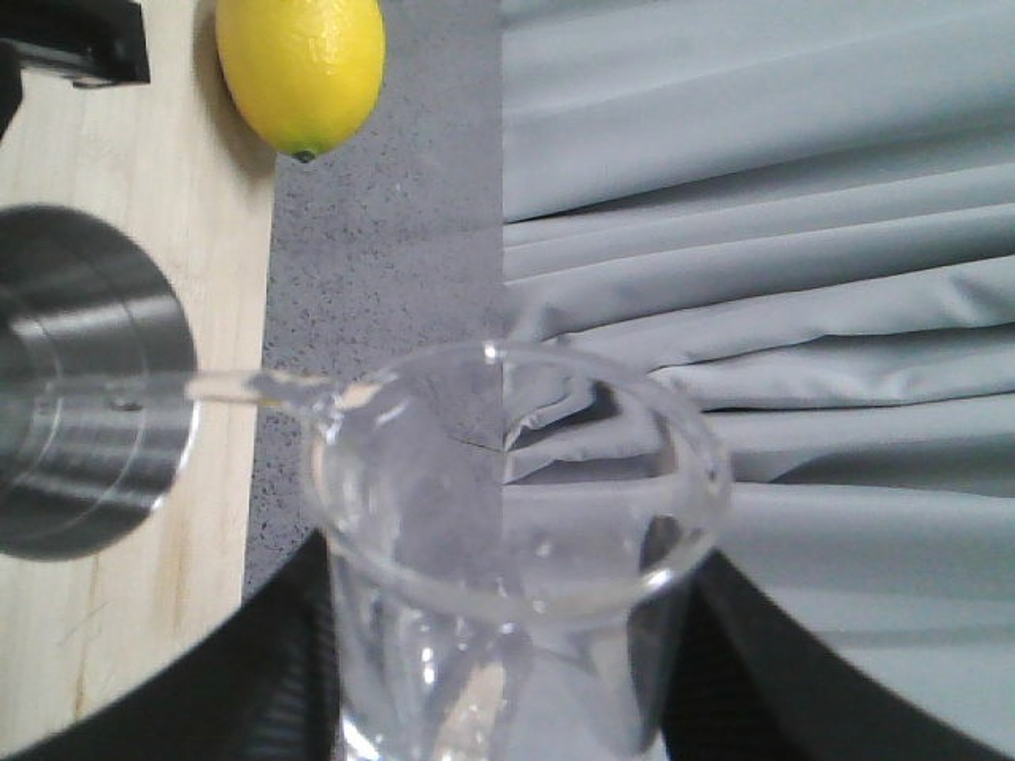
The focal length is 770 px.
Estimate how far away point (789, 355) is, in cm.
57.0
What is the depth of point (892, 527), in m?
0.55
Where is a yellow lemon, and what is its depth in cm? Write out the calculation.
Pixel: (302, 59)
Edge pixels: (225, 80), (381, 80)
Apparent size = 381 - 225 = 156 px
Real size ≈ 5.9 cm
Depth = focal length × real size / apparent size = 770 × 5.9 / 156 = 29.1 cm
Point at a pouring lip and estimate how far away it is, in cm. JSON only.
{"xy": [608, 598], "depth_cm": 7.7}
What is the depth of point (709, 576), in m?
0.09
